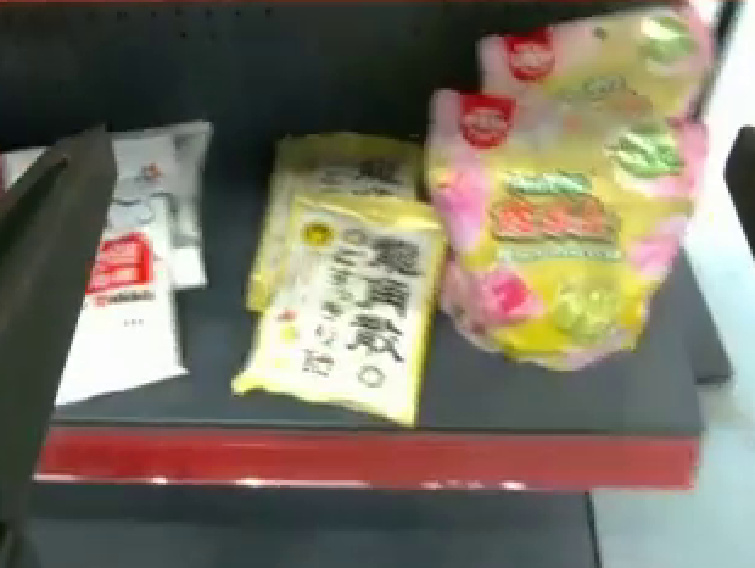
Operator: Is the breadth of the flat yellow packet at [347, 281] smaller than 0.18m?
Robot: Yep.
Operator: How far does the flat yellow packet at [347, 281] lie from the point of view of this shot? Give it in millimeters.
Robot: The flat yellow packet at [347, 281] sits about 627mm away.
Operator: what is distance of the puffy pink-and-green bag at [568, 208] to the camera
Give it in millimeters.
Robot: Close to 518mm.
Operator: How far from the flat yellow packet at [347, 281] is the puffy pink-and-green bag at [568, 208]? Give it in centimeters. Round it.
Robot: I get 19cm.
